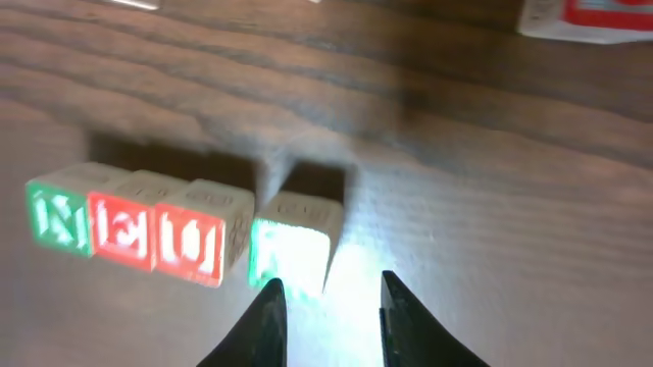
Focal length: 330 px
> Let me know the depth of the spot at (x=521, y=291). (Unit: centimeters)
That's 14.0 cm.
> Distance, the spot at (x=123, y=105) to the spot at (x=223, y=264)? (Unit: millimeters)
roughly 87 mm
